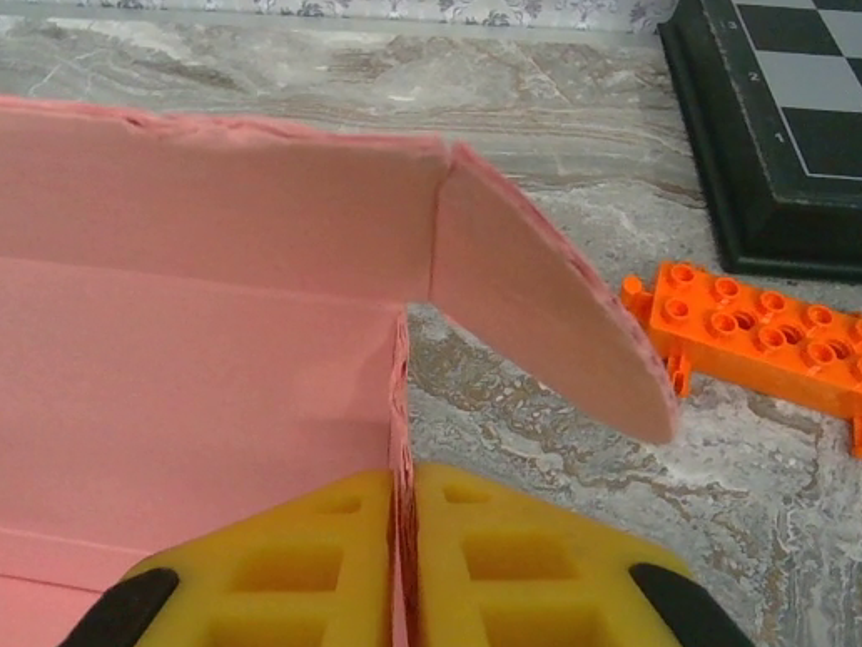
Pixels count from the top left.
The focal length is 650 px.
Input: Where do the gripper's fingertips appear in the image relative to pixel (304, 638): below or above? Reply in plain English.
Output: The gripper's fingertips appear above pixel (304, 638) in the image.
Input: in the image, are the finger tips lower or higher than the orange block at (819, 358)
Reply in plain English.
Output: In the image, the finger tips appear lower than the orange block at (819, 358).
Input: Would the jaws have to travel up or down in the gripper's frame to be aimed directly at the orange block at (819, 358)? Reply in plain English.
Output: In gripper coordinates, pointing straight at the orange block at (819, 358) requires the gripper to move down.
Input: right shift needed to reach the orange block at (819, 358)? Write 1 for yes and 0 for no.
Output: 1
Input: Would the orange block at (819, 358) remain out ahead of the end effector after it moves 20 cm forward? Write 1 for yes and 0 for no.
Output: 0
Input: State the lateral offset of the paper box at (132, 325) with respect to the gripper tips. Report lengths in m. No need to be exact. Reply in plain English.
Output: The arm's lateral step to align the jaws with the paper box at (132, 325) is 0.05 m left.
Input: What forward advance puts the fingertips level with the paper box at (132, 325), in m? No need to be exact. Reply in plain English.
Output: Counting only the direction the gripper points, the paper box at (132, 325) is ahead of the jaw tips by 0.03 m.
